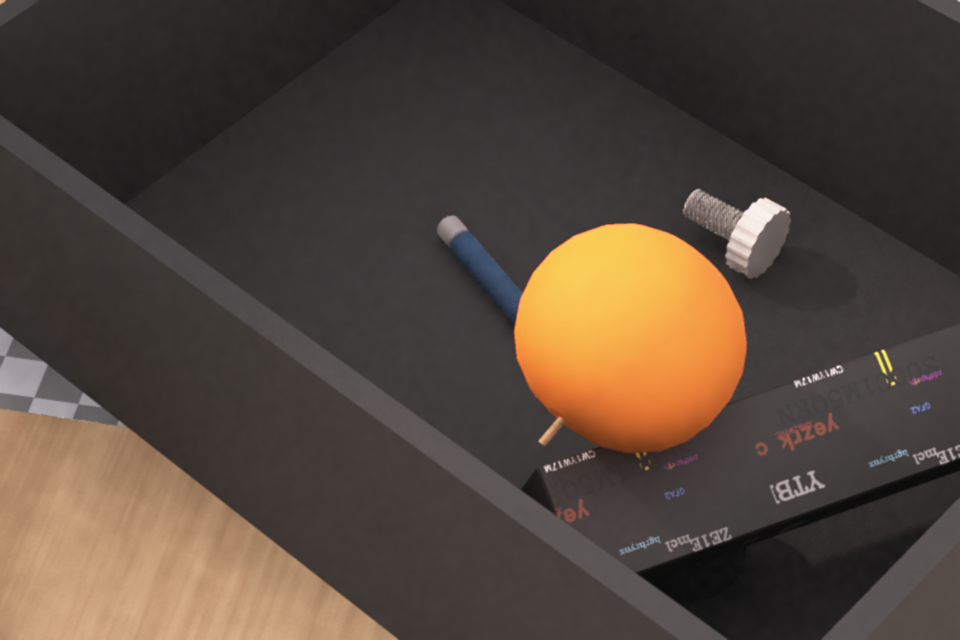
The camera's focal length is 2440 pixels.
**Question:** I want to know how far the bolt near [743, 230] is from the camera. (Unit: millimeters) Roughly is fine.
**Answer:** 887 mm

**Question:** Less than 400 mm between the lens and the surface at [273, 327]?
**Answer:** No

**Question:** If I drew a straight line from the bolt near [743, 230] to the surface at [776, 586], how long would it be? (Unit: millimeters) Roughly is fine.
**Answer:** 141 mm

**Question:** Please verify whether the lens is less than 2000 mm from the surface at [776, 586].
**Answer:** Yes

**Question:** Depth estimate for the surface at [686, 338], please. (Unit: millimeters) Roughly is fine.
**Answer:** 721 mm

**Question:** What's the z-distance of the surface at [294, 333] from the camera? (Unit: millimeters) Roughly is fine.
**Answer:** 743 mm

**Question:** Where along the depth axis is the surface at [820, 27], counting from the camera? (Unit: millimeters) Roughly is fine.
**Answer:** 874 mm

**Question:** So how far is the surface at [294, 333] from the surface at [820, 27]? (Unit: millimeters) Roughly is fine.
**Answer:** 247 mm

